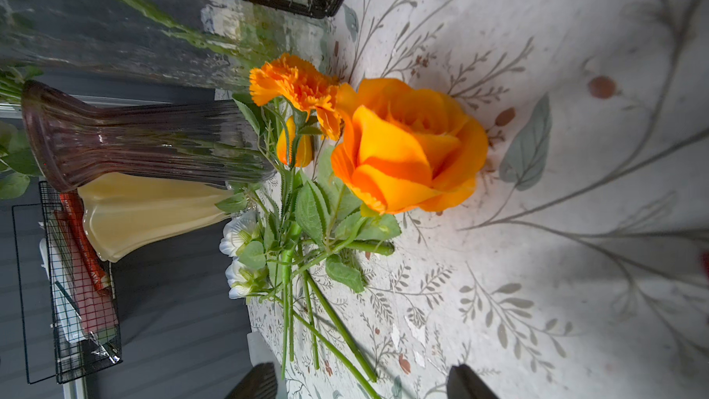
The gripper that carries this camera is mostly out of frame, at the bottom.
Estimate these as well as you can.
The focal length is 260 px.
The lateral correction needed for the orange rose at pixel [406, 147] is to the right.
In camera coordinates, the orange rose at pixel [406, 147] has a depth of 4 in.
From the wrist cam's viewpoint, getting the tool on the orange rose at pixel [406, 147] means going up.
